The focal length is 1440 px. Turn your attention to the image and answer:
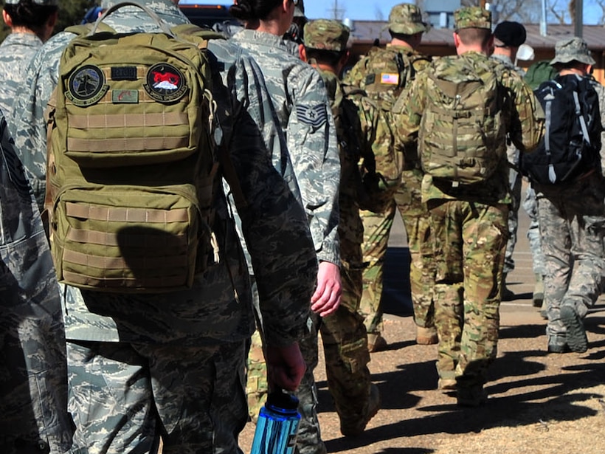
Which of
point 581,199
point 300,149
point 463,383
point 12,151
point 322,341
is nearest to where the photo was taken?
point 12,151

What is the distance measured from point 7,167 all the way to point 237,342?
1.02 metres

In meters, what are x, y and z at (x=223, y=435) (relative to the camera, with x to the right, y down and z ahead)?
(-0.21, 0.56, 3.89)

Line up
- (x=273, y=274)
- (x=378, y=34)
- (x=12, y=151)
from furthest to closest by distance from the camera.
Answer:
(x=378, y=34), (x=273, y=274), (x=12, y=151)

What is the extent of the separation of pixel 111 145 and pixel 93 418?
0.77 meters

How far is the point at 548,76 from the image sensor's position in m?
13.2

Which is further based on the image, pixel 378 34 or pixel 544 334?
pixel 378 34

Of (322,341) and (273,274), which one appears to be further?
(322,341)

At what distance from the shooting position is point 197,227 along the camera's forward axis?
3.46m

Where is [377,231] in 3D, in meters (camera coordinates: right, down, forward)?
(0.49, 0.03, 9.44)

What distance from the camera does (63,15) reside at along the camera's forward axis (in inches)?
1514

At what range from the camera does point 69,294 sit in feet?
12.6

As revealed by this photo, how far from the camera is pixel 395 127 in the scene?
850cm

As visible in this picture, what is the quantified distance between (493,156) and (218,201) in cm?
445

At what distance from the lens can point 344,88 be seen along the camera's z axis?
8321 millimetres

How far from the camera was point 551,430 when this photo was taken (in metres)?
7.85

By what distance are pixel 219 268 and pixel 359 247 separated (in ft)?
14.8

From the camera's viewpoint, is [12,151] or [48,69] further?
[48,69]

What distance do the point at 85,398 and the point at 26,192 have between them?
0.82 meters

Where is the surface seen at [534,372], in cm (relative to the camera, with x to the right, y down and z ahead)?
(155, 97, 956)

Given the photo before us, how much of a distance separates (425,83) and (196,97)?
198 inches

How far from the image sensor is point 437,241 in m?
8.34

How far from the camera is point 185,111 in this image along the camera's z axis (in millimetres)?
3392
